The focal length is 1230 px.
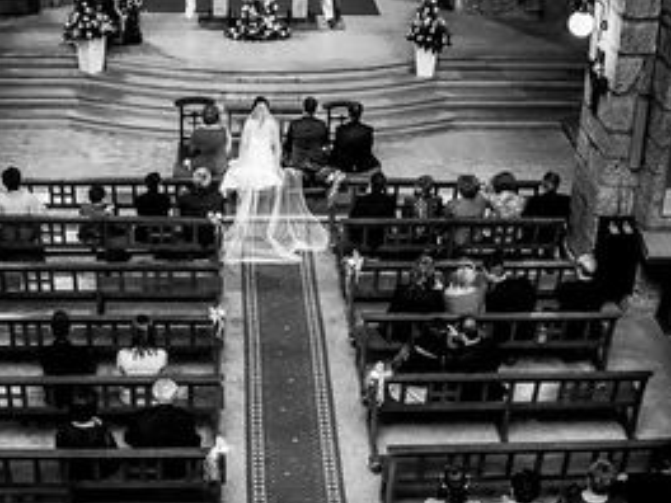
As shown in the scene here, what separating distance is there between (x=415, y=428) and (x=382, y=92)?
7.45 metres

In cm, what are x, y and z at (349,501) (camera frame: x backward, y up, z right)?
(-1029, -204, 11)

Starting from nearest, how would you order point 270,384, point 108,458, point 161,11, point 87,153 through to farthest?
point 108,458, point 270,384, point 87,153, point 161,11

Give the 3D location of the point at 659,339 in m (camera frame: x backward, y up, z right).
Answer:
(-12.89, -0.89, 3.34)

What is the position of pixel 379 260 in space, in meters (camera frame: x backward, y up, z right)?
(-13.15, -0.08, 0.47)

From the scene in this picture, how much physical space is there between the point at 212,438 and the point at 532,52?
32.0 ft

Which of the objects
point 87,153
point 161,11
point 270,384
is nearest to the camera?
point 270,384

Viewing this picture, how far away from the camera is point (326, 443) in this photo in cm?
1097

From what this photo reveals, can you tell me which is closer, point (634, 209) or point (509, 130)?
point (634, 209)

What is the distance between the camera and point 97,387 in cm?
1075

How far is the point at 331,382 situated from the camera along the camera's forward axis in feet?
38.6

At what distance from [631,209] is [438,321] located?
3.01 metres

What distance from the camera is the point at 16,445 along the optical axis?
10.8 metres

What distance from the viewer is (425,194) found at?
536 inches

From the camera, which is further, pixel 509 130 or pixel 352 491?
pixel 509 130

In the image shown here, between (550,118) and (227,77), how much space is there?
4.74 meters

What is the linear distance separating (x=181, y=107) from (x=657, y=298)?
630cm

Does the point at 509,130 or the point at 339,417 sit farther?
the point at 509,130

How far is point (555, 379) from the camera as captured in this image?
34.7ft

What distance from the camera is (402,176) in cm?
1621

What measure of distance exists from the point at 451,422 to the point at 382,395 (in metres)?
0.87

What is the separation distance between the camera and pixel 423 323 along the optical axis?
1165 centimetres

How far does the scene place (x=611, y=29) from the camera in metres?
12.7
